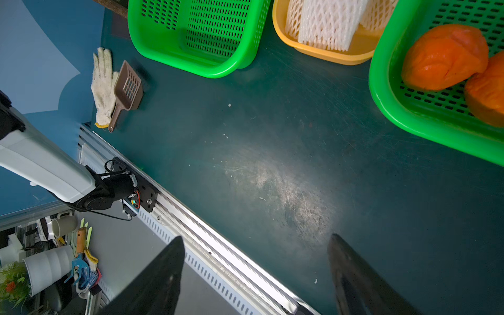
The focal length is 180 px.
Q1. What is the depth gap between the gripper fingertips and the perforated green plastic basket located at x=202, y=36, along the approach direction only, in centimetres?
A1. About 37.9 cm.

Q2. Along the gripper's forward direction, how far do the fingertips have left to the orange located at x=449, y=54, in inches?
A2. About 5.3 in.

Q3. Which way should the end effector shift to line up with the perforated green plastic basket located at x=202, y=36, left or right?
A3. Left.

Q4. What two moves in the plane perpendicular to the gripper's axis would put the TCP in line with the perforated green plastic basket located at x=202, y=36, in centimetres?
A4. Left 11.2 cm, up 11.9 cm.

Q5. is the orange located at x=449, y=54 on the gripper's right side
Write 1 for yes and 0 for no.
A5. 1

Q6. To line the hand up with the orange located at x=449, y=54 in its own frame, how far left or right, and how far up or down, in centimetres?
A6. Right 19.5 cm, up 8.8 cm.

